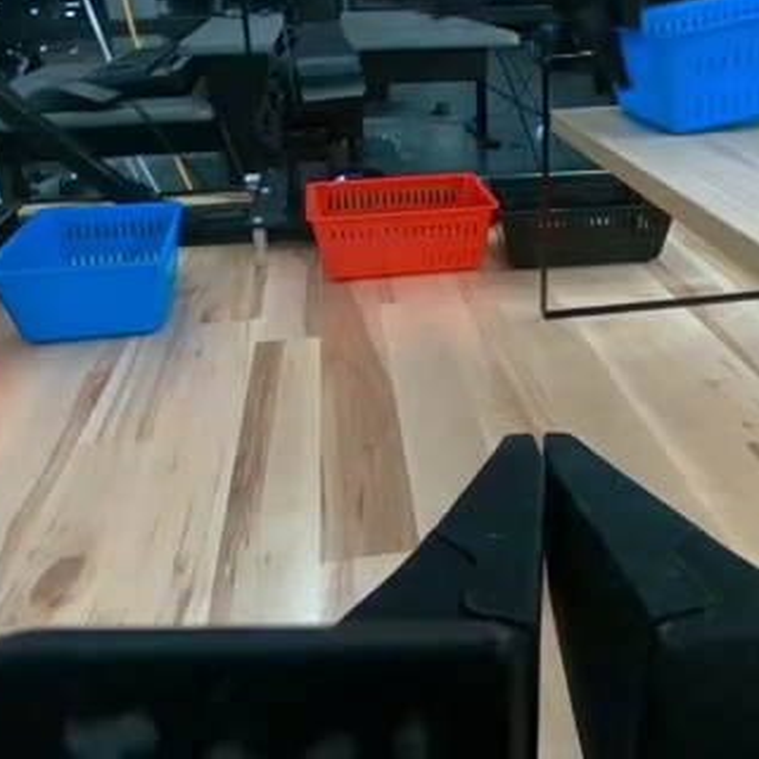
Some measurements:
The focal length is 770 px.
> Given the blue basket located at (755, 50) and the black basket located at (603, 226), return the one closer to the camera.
The blue basket.
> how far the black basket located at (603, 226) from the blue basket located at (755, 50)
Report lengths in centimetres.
25.3 cm.
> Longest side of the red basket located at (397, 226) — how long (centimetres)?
14.3 cm.
